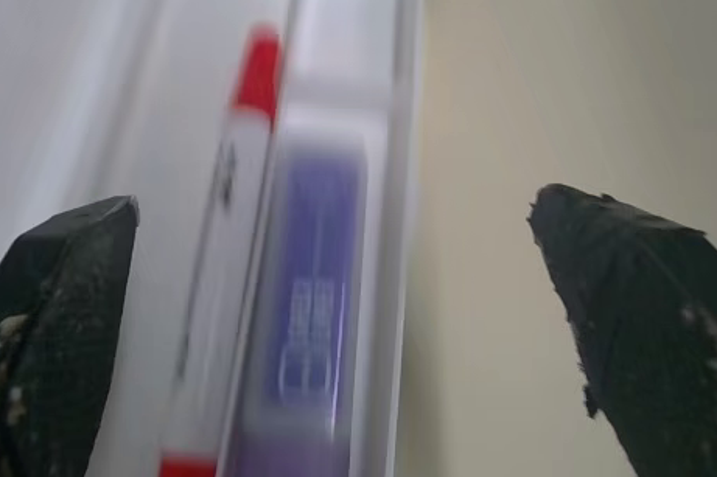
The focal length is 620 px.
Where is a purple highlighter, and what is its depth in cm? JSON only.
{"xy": [293, 437], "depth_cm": 14.2}
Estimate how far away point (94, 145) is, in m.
0.18
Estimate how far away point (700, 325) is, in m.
0.07
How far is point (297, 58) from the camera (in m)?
0.20
